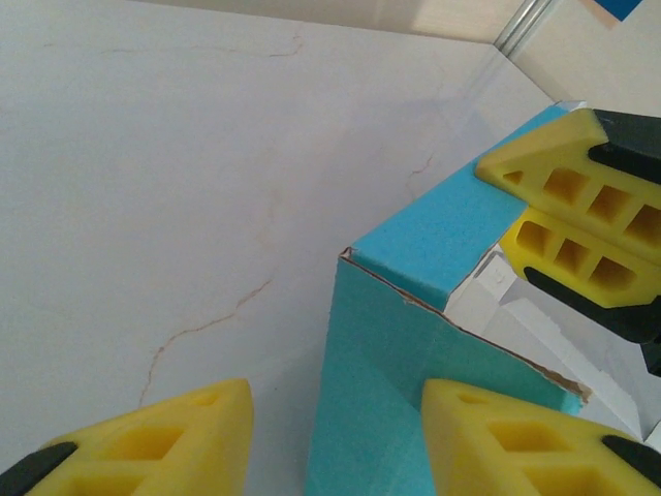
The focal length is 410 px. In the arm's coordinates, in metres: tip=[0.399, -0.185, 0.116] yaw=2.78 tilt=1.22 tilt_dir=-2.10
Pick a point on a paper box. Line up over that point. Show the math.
Paper box: pixel (394, 340)
Spot straight below the gripper: (236, 487)
Error right in the picture ≈ 0.009 m
Error up in the picture ≈ 0.011 m
Picture right, in the arm's axes = (cos(yaw), sin(yaw)) = (cos(2.78), sin(2.78)) = (-0.935, 0.354)
Picture up, in the arm's axes = (-sin(yaw), cos(yaw)) = (-0.354, -0.935)
Move = error right × picture right + error up × picture up = 0.009 × (-0.935, 0.354) + 0.011 × (-0.354, -0.935) = (-0.012, -0.007) m
Target = tip + move = (0.399, -0.185) + (-0.012, -0.007) = (0.387, -0.192) m
Length of the move = √((-0.012)² + (-0.007)²) = 0.014 m
Lined up before moving (within 0.02 m)? 0.014 < 0.02, so yes
